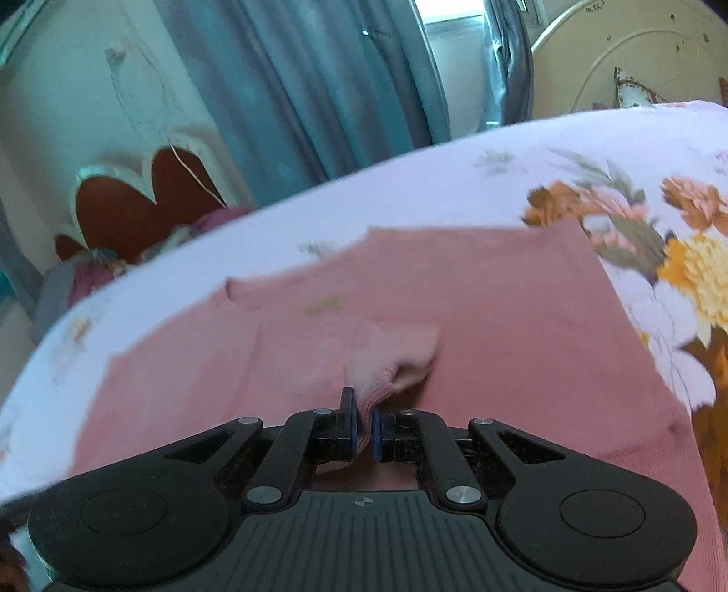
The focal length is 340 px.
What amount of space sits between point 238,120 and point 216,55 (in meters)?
0.290

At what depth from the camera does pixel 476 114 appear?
1083 mm

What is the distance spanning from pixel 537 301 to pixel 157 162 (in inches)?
62.34

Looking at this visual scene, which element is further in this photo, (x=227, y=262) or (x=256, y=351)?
(x=227, y=262)

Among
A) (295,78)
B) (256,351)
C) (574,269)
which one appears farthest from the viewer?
(295,78)

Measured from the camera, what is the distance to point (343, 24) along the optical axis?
0.823 meters

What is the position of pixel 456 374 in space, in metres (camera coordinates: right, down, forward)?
(0.053, 0.035, 0.190)

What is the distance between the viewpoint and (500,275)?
0.754ft

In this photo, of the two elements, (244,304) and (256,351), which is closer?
(256,351)

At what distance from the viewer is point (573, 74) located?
2.819 ft

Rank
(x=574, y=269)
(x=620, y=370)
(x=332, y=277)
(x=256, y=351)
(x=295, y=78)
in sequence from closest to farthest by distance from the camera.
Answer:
(x=620, y=370), (x=574, y=269), (x=256, y=351), (x=332, y=277), (x=295, y=78)

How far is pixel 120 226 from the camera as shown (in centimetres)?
139.4

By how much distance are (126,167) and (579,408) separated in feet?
5.941

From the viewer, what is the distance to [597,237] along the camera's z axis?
0.742ft

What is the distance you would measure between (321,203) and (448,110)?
945 millimetres

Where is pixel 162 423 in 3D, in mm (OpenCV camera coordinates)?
(-169, 92, 238)

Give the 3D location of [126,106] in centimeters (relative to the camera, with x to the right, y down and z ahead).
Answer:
(-107.1, -93.4, 102.7)

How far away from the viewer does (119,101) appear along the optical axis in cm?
100.0

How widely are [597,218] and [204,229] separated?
56.77 inches

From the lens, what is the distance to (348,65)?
942 mm

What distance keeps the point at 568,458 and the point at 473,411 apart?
110 millimetres

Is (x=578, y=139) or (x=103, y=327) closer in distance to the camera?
(x=578, y=139)

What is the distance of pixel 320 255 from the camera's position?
1.110 feet
